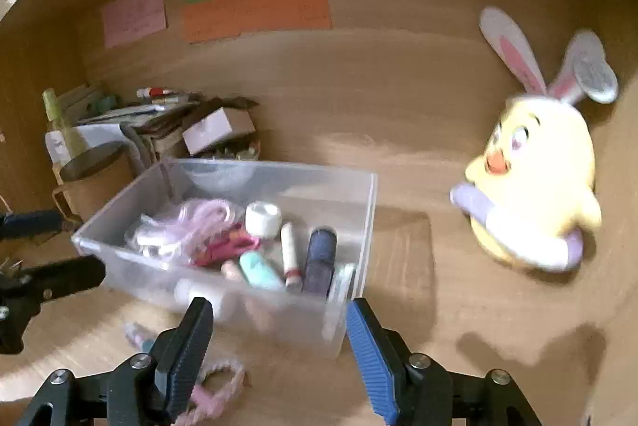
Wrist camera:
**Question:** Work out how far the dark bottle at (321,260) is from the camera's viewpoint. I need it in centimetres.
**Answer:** Depth: 25.0cm.

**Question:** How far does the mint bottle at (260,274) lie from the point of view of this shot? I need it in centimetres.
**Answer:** The camera is 25.9cm from the mint bottle at (260,274).

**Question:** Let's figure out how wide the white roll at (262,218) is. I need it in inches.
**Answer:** Roughly 1.6in.

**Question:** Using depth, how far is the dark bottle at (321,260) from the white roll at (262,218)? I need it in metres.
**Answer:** My estimate is 0.081m.

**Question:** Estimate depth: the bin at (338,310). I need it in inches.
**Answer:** Roughly 6.4in from the viewpoint.

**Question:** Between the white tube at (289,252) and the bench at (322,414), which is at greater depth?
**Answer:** Probably the white tube.

